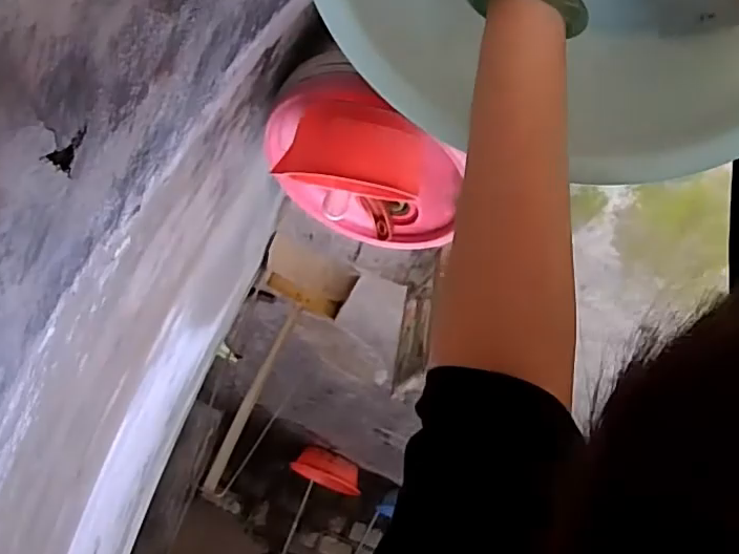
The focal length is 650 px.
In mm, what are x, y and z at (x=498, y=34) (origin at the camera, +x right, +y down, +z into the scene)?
(62, -125, 314)

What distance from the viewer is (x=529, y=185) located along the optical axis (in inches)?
12.30

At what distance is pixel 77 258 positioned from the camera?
0.491 m

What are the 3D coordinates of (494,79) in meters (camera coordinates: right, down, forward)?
(0.061, -0.101, 0.317)

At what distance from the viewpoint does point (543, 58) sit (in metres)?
0.307

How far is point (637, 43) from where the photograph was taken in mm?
420

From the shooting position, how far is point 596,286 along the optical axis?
59.72 inches

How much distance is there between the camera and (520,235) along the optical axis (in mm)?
312

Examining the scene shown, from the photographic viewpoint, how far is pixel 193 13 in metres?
0.454

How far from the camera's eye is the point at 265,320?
246.5cm

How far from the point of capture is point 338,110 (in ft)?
2.246

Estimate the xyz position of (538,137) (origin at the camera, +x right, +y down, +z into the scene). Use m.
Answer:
(0.083, -0.070, 0.312)
